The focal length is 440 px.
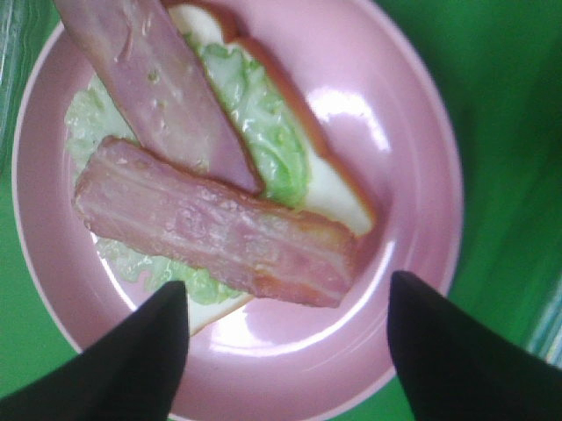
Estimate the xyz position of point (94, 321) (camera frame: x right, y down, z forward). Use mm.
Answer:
(-96, 65, 228)

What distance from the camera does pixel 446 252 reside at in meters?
0.168

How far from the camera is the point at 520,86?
17.6 centimetres

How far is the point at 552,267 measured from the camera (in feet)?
0.605

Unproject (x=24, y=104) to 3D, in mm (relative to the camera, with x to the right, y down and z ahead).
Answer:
(-119, -42, 206)

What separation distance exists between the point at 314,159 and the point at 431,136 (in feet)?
0.151

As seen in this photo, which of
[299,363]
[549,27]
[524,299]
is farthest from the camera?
[299,363]

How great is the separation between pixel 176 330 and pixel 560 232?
15.9cm

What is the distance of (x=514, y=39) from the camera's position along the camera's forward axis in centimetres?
17.4

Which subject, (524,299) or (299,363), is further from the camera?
(299,363)

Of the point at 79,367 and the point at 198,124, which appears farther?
the point at 198,124

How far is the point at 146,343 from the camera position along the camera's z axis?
0.088 m

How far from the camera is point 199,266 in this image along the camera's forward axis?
20.1cm

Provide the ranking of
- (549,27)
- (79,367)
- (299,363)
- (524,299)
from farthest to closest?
(299,363) > (524,299) > (549,27) > (79,367)

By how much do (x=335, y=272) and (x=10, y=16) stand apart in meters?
0.219

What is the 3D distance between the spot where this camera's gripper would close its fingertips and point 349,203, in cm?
7.4

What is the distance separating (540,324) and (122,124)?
0.660ft

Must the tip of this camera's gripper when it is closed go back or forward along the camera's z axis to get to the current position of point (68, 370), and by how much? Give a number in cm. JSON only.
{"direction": "back", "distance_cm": 4.5}

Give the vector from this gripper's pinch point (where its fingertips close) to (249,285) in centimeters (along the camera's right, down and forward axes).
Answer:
(-1.4, 1.0, 7.8)

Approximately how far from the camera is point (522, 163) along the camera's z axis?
181 mm

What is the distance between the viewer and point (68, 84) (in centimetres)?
21.2

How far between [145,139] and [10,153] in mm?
116

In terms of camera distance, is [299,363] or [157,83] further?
[299,363]

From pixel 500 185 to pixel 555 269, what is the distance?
42mm

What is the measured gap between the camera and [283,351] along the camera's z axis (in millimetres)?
217

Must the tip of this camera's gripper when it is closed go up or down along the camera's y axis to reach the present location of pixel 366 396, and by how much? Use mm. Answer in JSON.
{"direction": "down", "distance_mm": 52}

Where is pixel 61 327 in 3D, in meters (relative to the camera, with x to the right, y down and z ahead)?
(-0.109, 0.066, 0.220)
